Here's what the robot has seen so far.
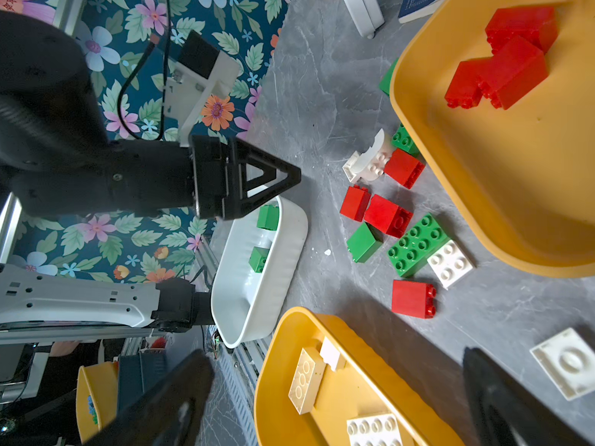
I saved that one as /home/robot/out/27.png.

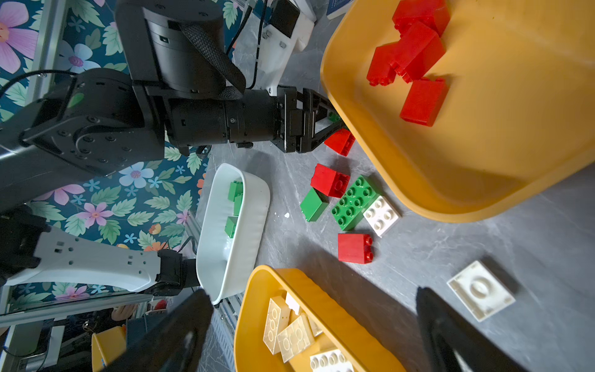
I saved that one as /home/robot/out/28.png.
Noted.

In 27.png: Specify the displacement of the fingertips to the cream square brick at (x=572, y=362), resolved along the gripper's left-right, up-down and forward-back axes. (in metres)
0.164 m right / 0.075 m down / 0.049 m forward
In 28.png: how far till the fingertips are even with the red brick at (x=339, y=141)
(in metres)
around 0.220 m
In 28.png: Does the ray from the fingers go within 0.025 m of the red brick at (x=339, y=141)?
no
